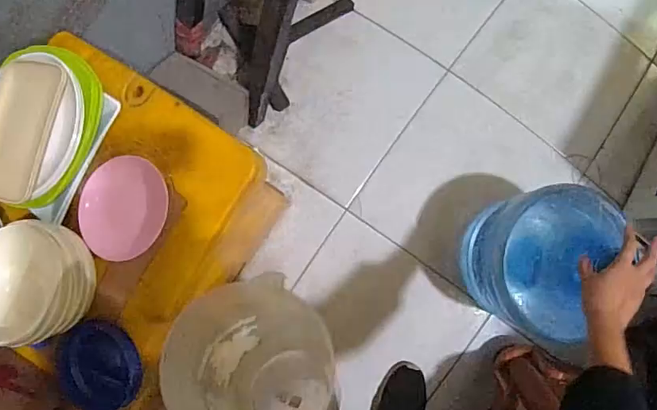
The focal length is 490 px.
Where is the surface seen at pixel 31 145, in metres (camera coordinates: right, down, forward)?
(-0.385, -0.094, 0.550)

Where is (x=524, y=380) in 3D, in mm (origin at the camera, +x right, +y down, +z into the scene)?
(387, 339, 867)

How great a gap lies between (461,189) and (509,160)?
15.1 cm

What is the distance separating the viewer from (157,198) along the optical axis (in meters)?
0.614

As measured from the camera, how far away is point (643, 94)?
1.071 metres

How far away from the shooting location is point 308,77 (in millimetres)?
1126

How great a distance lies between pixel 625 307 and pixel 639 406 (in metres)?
0.130

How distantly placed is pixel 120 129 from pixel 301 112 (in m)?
0.535

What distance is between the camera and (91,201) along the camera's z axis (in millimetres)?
614

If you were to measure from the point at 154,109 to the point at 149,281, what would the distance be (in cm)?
24.0

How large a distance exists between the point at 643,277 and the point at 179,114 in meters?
0.635

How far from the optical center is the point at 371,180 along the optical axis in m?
1.092

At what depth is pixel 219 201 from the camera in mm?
639

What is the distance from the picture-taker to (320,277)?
1096 mm

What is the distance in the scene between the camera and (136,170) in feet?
2.063

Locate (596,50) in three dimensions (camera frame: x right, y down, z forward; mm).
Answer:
(663, -428, 1079)

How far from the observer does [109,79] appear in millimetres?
659
